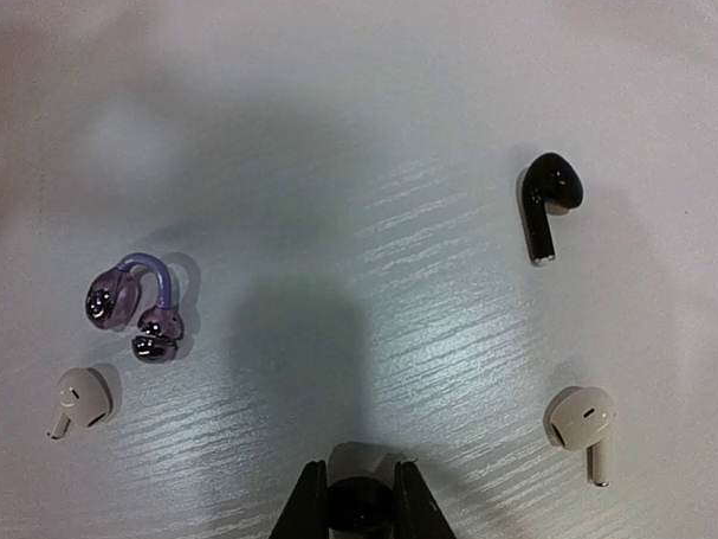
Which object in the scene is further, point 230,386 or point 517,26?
point 517,26

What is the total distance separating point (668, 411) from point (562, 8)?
0.526 ft

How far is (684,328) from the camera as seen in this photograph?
3.99 inches

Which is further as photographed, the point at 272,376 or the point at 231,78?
the point at 231,78

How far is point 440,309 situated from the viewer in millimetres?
108

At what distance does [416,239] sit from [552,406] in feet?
0.202

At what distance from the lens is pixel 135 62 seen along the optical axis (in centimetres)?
13.6

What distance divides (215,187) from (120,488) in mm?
102

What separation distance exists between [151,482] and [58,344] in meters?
0.057

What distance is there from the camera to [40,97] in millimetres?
138

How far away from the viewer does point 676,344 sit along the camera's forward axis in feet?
0.330

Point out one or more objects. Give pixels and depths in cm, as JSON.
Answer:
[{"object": "black earbud", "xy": [360, 506], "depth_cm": 8.8}]

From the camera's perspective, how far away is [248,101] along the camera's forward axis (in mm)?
126

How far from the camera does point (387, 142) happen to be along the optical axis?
120 millimetres

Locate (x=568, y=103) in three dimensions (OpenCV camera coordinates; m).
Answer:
(0.074, -0.058, 0.121)

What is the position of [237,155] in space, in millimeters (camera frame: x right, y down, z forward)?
(-39, -36, 122)

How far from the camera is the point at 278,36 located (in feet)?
0.437
